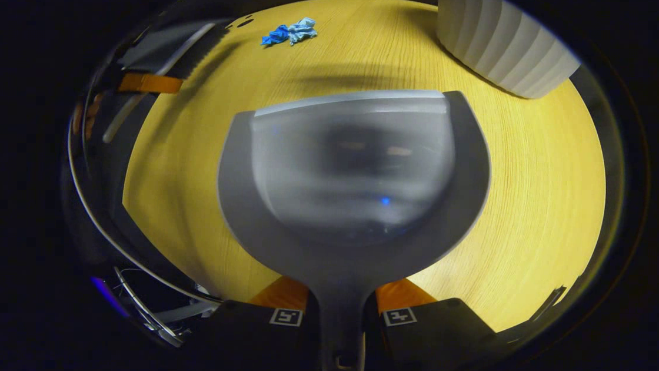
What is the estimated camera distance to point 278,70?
0.188 m

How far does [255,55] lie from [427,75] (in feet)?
0.811

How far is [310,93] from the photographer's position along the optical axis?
172 mm

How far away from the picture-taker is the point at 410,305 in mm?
71

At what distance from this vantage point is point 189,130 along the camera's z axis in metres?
0.213

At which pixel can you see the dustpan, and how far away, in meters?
(352, 188), 0.148 meters

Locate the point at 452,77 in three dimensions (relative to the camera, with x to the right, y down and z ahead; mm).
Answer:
(132, -132, 139)

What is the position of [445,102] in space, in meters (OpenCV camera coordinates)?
(0.103, -0.084, 0.130)

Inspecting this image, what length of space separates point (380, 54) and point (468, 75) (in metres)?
0.106

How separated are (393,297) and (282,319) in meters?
0.060

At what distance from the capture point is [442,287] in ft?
0.379

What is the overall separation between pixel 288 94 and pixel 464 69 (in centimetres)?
20.9

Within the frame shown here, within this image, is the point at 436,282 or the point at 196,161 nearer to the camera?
the point at 436,282

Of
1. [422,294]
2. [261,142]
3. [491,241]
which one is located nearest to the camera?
[422,294]

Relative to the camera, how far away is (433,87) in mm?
143

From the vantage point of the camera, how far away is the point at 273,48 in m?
0.201

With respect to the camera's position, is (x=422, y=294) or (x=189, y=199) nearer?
(x=422, y=294)

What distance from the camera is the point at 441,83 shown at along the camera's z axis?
14.2cm
